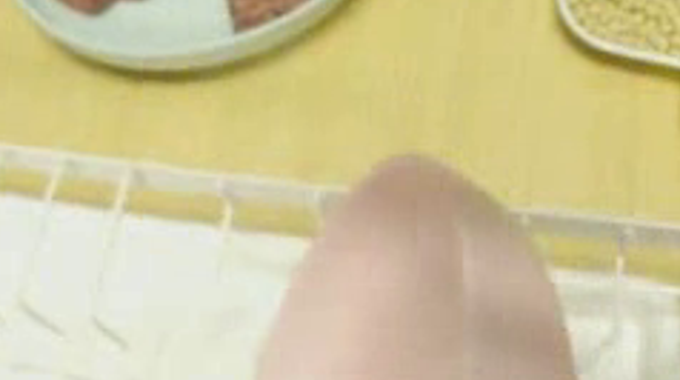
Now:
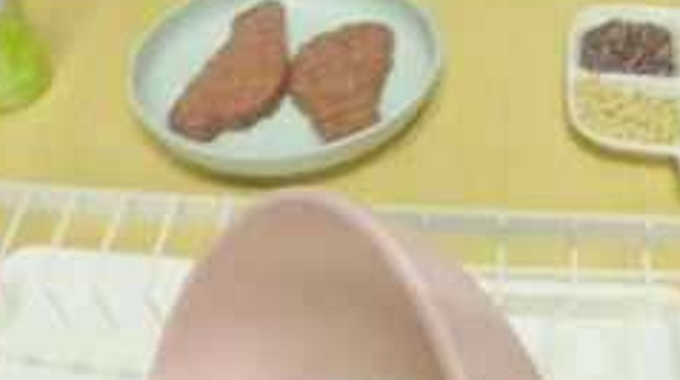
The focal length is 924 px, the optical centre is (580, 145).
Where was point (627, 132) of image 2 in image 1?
[630, 31]
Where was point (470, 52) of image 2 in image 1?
out of view
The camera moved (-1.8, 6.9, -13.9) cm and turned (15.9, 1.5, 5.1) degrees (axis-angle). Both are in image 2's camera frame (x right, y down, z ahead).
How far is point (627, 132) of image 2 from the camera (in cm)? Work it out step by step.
Same point in image 1: (630, 31)
Lens distortion: too large to triangulate
Depth ~ 58.5 cm
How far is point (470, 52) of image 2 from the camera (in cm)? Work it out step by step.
Same point in image 1: out of view, so can't triangulate
Depth ~ 66.3 cm
